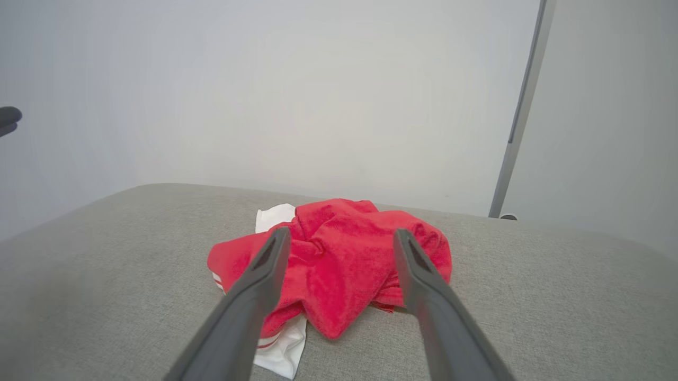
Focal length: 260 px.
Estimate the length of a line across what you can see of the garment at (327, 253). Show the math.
Physical size ≈ 12.3 cm
Edges: (305, 205), (356, 316)
Size in the image = √((356 − 305)² + (316 − 205)²) = 122 px
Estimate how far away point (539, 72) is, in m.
0.51
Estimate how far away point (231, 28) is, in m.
0.62
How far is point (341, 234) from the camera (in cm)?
24.9
